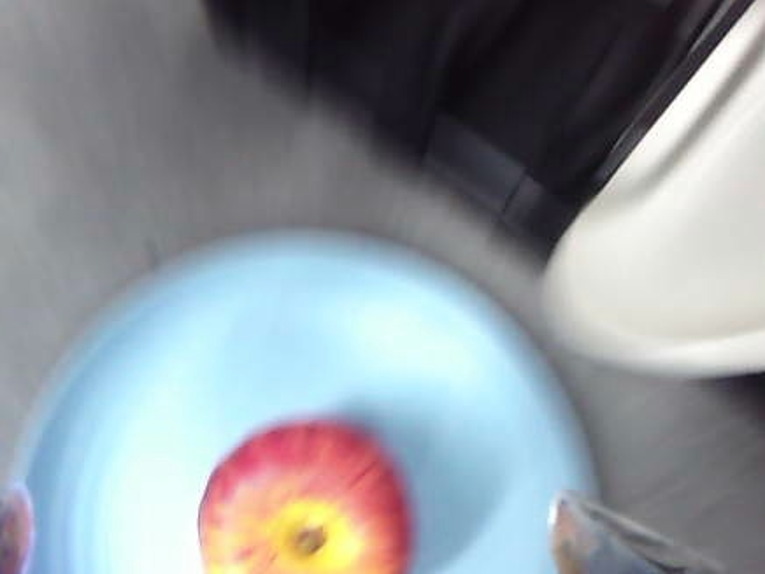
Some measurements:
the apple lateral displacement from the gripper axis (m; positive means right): 0.004
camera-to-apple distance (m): 0.232
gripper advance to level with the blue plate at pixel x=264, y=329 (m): 0.170
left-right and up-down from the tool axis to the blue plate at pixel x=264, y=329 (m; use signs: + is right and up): -0.011, -0.025
